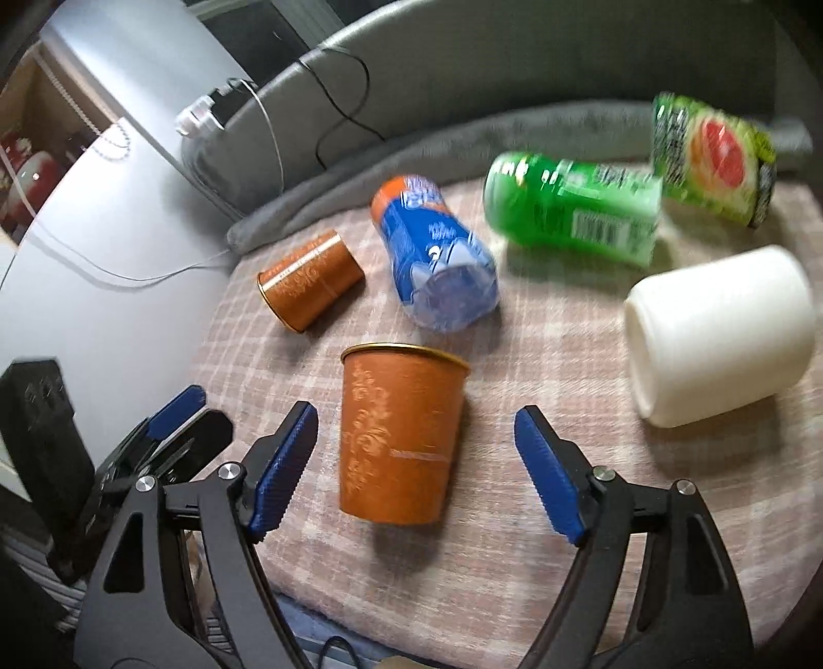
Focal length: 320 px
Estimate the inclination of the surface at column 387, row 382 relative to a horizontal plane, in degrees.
25

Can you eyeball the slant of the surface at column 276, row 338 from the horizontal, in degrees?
0

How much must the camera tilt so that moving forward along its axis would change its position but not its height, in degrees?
49

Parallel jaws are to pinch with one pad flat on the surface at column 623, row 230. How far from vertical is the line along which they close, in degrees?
59

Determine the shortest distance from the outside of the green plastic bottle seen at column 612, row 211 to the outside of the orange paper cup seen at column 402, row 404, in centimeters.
9

